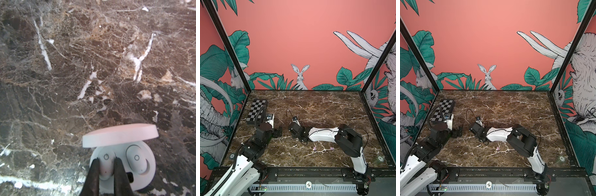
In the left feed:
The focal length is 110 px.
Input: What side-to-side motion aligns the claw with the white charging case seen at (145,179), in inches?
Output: Roughly 1.4 in right.
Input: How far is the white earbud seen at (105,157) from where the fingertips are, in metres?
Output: Estimated at 0.009 m.
